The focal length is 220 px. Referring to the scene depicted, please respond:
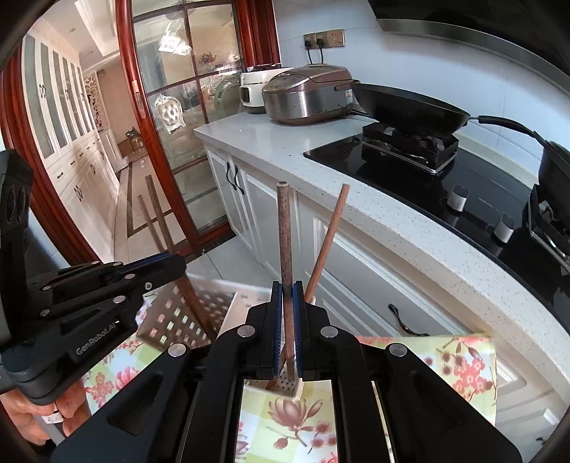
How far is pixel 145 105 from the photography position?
31.29 inches

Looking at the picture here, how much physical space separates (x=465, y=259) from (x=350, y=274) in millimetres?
288

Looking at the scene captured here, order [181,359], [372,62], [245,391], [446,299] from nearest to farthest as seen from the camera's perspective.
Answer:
1. [181,359]
2. [245,391]
3. [446,299]
4. [372,62]

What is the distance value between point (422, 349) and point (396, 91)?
63.7 centimetres

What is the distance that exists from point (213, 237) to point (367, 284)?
4.157 ft

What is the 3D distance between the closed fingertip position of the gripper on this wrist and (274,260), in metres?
0.829

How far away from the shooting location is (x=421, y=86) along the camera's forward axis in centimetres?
52.9

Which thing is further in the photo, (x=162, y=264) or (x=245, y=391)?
(x=245, y=391)

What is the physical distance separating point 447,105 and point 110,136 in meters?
5.308

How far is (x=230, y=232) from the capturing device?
5.094 ft

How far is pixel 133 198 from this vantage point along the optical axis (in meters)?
2.310

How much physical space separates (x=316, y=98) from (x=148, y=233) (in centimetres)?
179.3

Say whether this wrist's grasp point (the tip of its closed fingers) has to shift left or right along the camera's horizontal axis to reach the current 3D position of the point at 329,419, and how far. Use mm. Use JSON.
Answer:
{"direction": "right", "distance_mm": 51}

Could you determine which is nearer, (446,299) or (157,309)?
(157,309)

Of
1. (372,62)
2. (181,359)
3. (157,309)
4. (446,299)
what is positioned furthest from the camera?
(372,62)

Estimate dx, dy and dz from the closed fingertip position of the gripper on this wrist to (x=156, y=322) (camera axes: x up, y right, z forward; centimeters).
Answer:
(-4.8, -12.6, 4.4)

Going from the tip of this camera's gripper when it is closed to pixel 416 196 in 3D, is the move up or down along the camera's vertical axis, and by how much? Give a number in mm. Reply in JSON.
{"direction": "up", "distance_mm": 104}

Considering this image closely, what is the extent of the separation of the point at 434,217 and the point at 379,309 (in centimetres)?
25.6

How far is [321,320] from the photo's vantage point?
0.090m

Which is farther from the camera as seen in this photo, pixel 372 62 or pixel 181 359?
pixel 372 62

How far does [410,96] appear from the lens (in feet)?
1.508

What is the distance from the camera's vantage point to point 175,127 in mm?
998

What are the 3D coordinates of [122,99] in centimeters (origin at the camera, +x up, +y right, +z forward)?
(320.2, -388.2, 330.3)

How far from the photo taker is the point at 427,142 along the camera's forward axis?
0.373 m

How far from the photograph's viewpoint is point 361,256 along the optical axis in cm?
42.9

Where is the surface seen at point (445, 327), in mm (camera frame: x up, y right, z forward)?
(-165, 284, 292)

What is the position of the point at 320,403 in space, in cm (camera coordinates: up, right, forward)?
(-20.9, 4.2, 21.1)
